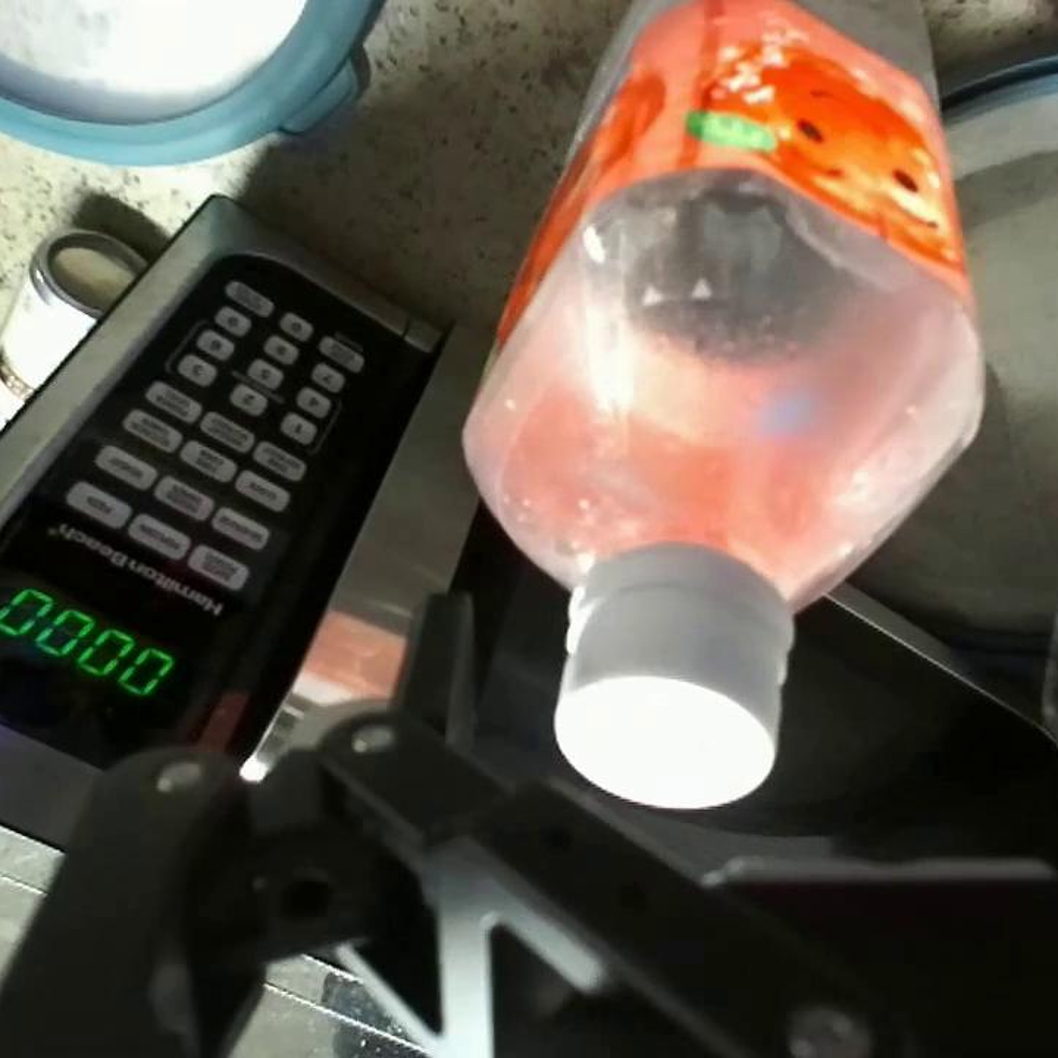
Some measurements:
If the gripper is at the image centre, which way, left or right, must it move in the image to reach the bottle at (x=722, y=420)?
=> Right.
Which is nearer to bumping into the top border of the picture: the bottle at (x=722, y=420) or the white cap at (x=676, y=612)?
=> The bottle.
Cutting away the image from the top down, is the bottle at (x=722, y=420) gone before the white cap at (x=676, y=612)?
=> Yes.
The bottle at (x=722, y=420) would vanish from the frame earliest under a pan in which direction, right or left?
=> Left.
